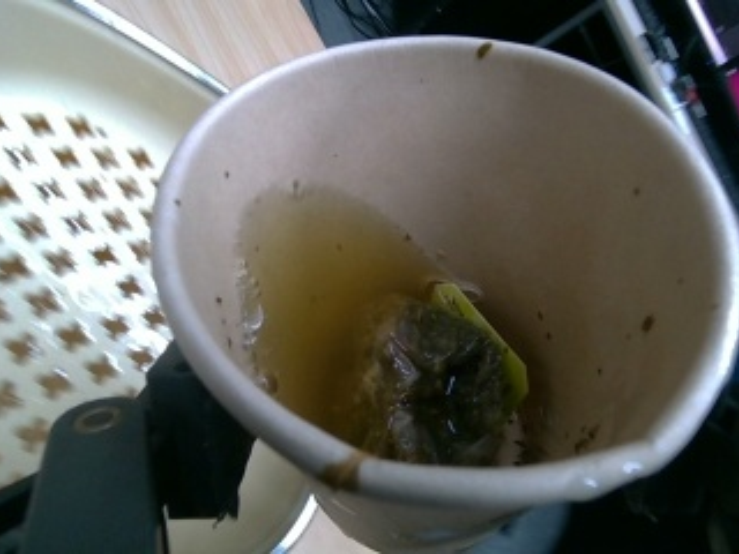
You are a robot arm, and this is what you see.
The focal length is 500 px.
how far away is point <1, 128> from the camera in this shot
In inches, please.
The camera is 9.0 in from point <1, 128>.
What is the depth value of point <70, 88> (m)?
The depth is 0.256 m.
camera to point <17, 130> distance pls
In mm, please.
Approximately 233 mm.
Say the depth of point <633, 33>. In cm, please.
Around 124.9 cm.
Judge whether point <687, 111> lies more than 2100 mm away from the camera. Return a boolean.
false
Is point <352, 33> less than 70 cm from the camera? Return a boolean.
false
